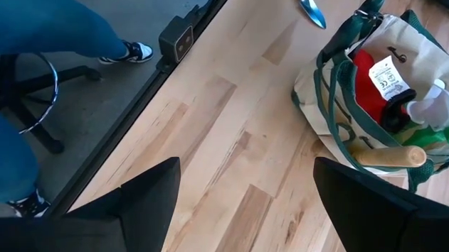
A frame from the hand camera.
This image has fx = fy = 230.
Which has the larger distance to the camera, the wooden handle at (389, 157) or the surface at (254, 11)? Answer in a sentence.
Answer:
Depth comparison of the wooden handle at (389, 157) and the surface at (254, 11): the farther is the surface at (254, 11).
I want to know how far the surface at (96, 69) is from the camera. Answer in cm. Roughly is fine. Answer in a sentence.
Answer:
The surface at (96, 69) lies at roughly 126 cm from the camera.
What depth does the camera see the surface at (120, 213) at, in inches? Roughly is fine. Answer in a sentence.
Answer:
In this image, the depth of the surface at (120, 213) is roughly 2 in.
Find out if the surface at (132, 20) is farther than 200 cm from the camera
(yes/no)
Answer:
no
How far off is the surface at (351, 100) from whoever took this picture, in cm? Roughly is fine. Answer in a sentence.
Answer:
Relative to the camera, the surface at (351, 100) sits at a depth of 22 cm.
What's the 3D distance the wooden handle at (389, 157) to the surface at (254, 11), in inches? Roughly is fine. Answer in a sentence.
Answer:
Taking depth into account, the wooden handle at (389, 157) and the surface at (254, 11) are 13 in apart.
